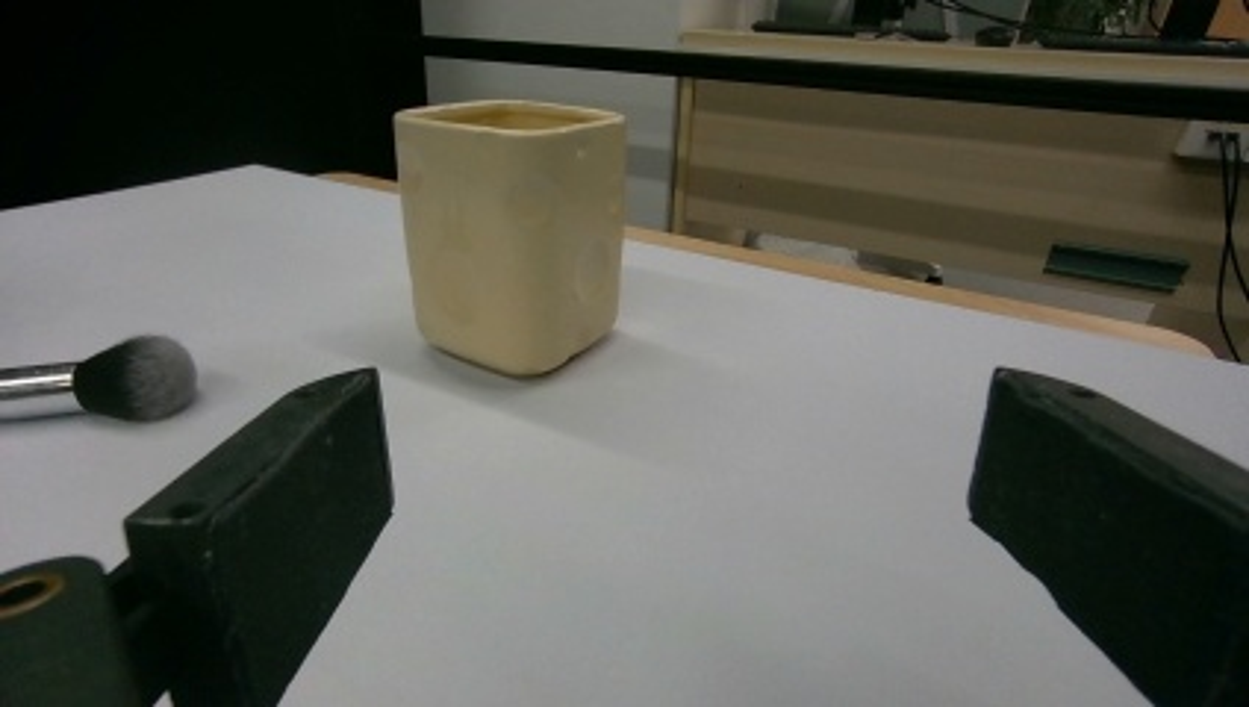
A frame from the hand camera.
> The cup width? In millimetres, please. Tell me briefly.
Just about 97 millimeters.
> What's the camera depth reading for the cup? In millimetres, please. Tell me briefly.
Somewhere near 252 millimeters.
